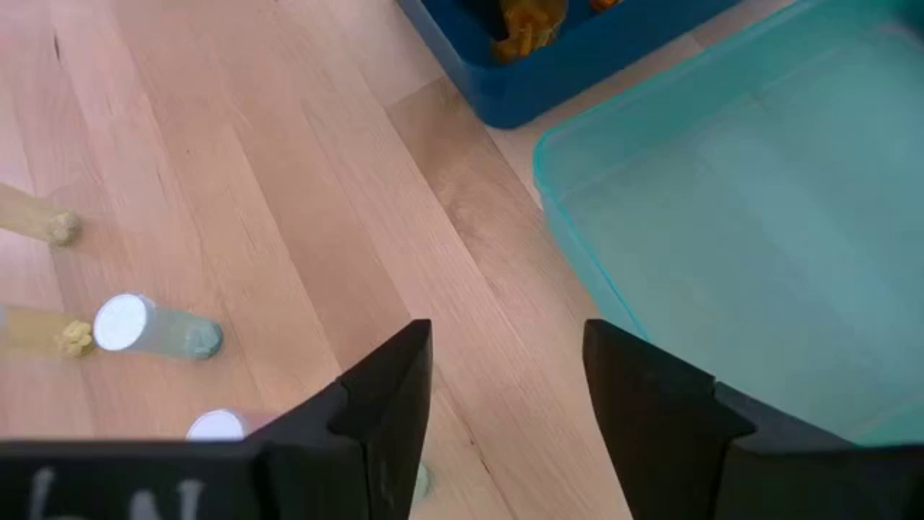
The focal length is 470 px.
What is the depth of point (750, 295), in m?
0.23
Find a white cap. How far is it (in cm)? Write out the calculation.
Location: (123, 317)
Edge pixels: (104, 348), (136, 295)
Apparent span = √((136 - 104)² + (348 - 295)²) = 62 px
Real span ≈ 2.6 cm
Depth = focal length × real span / apparent span = 470 × 2.6 / 62 = 19.7 cm
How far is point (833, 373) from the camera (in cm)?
21.7
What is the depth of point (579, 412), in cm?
22.6
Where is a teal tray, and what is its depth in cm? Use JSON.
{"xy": [729, 185], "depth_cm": 25.0}
